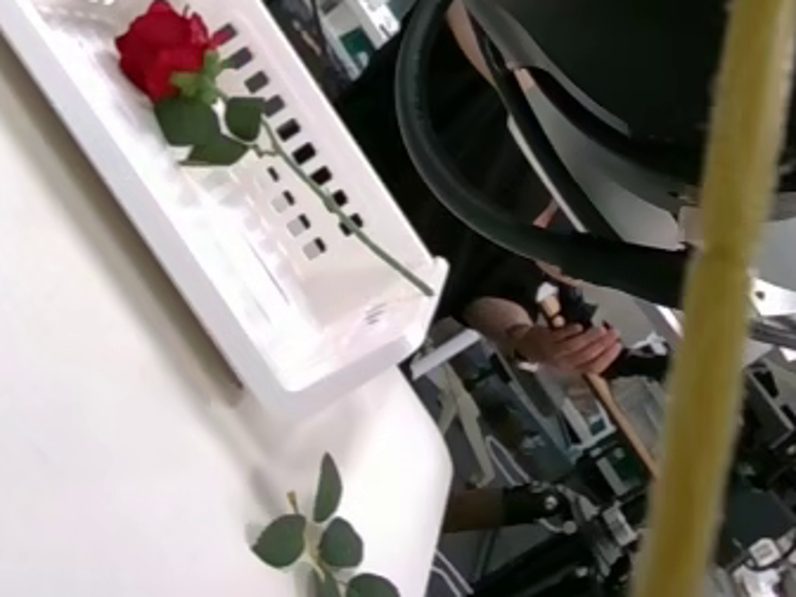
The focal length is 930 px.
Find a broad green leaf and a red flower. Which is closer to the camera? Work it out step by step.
Broad green leaf: pixel (280, 543), depth ~ 53.4 cm
Red flower: pixel (150, 53), depth ~ 70.0 cm
Comparison: 53.4 < 70.0
Closer to the camera: broad green leaf
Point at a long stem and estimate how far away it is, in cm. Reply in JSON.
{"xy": [332, 207], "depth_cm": 80.9}
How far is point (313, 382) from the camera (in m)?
0.583
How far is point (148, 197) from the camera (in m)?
0.568
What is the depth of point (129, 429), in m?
0.476
